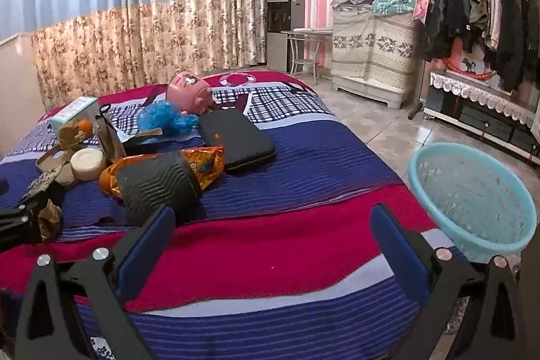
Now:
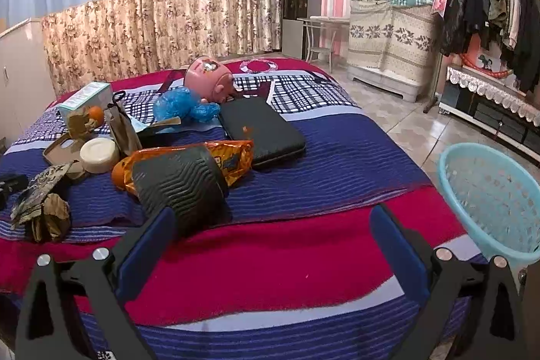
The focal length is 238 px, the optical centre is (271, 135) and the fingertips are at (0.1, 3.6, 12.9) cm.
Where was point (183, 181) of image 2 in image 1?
[160, 182]
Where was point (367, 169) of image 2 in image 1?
[336, 170]
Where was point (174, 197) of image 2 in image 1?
[152, 195]
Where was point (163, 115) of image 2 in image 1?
[146, 127]
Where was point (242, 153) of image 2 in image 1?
[215, 158]
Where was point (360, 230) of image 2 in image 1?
[327, 225]
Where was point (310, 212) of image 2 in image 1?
[278, 210]
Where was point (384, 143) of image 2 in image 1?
[355, 146]
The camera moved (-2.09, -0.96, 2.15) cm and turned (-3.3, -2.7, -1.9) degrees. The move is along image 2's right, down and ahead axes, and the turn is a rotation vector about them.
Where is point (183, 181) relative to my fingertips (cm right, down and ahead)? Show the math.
Match in image 1: (160, 182)
Lens distortion: large, but it has little effect on this depth
With the camera's turn undone = (160, 182) rotated by (3.3, 2.7, 1.9) degrees = (173, 164)
Disparity in y = 164 − 181 = -17 px
Pixels from centre = 164 − 135 = 29 px
Depth = (focal length × move down − pixels from centre × move ahead) ÷ disparity = (238 × (-0.96) − 29 × 2.15) ÷ (-17) = (-228.48 − 62.35) ÷ (-17) = -290.83 ÷ (-17) = 17.1 cm
Right of the camera ≈ -6.7 cm
Down from the camera ≈ 3.6 cm
Offset = (right, down, depth) − fingertips = (-6.7, 3.6, 17.1) − (0.1, 3.6, 12.9) = (-6.8, 0.0, 4.2) cm
Would the fingertips close on that exact spot? no
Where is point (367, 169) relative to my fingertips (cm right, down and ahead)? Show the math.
Match in image 1: (336, 170)
Lens distortion: too large to triangulate
Depth ≈ 26.3 cm
Right of the camera ≈ 11.5 cm
Down from the camera ≈ 4.0 cm
Offset = (right, down, depth) − fingertips = (11.5, 4.0, 26.3) − (0.1, 3.6, 12.9) = (11.4, 0.4, 13.4) cm
Would the fingertips close on that exact spot? no
